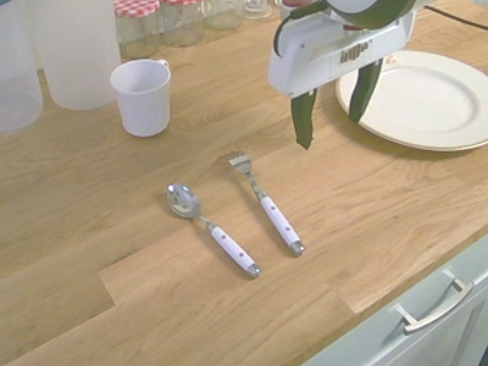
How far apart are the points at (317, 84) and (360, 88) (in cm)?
10.6
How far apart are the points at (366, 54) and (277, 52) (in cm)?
12.6
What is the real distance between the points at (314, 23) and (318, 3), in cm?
2.1
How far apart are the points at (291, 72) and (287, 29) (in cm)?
4.5
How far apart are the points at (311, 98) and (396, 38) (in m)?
0.130
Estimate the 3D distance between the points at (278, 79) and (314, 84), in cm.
4.6
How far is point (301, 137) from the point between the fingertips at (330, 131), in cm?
5.1
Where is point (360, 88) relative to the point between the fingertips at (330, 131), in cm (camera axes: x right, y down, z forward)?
3.5, -5.4, -1.4
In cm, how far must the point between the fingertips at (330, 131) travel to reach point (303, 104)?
9.2
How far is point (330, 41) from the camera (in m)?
0.598
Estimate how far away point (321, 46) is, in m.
0.595
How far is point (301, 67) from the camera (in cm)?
58.7
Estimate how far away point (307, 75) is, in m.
0.600
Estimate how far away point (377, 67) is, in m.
0.685
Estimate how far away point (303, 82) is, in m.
0.601
